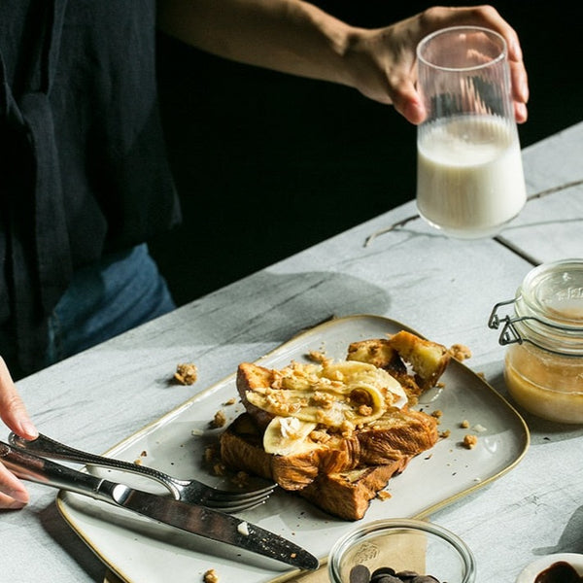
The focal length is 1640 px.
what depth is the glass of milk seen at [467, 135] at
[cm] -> 114.3 centimeters
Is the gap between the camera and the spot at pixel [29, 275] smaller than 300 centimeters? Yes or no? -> yes
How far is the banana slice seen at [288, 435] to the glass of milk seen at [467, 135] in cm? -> 26.9 centimeters
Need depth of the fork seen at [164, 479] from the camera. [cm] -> 102.7 centimeters
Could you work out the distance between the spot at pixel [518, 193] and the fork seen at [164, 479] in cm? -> 33.4 centimeters
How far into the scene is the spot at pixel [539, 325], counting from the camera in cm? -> 103.7 centimeters
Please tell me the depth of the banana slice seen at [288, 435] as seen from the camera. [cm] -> 100.9 centimeters
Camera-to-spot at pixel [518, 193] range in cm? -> 116.3 centimeters
